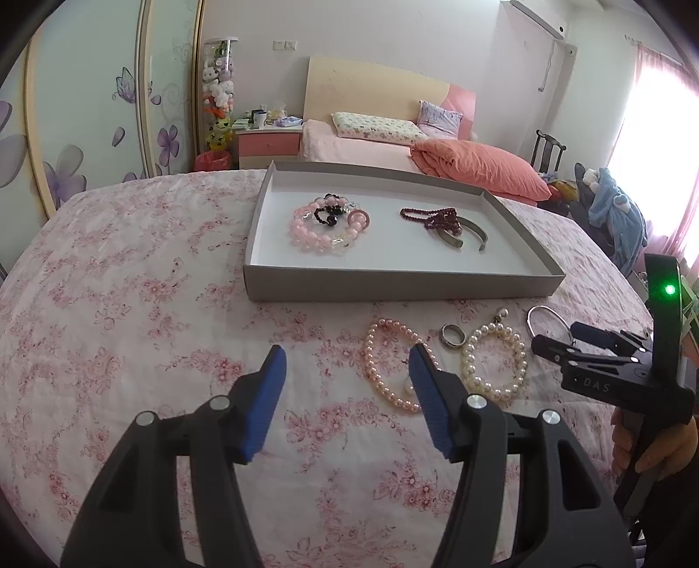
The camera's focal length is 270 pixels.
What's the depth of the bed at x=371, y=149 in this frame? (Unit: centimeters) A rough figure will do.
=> 145 cm
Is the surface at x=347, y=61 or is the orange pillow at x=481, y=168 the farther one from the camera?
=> the surface at x=347, y=61
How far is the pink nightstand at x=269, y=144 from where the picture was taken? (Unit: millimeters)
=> 1631 mm
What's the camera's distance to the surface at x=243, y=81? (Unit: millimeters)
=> 1493 mm
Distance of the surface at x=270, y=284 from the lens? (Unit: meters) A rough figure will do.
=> 0.18 m
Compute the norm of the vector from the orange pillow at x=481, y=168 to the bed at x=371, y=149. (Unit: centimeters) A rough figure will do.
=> 67 cm
